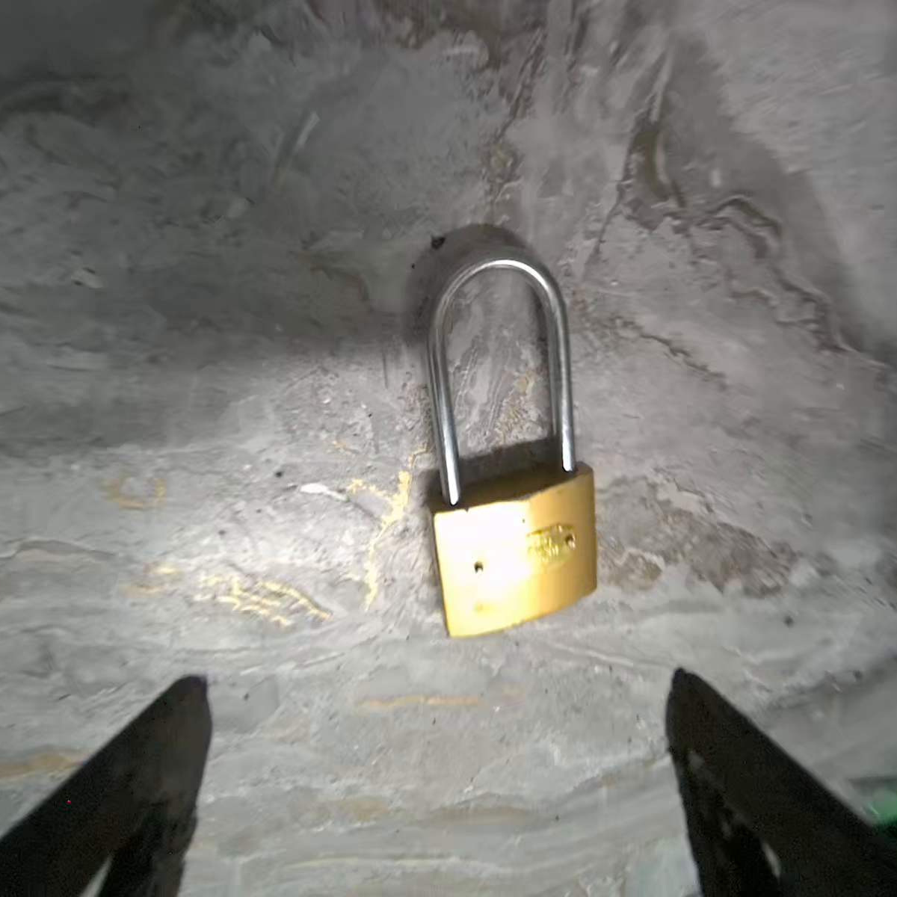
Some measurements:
If this photo were turned upside down, which would then appear higher in it: the shackle or the brass padlock?
a. the brass padlock
b. the shackle
Answer: a. the brass padlock
If the screen darkens row by row starting at the top, which of the brass padlock or the shackle goes dark first?
a. the shackle
b. the brass padlock
Answer: a. the shackle
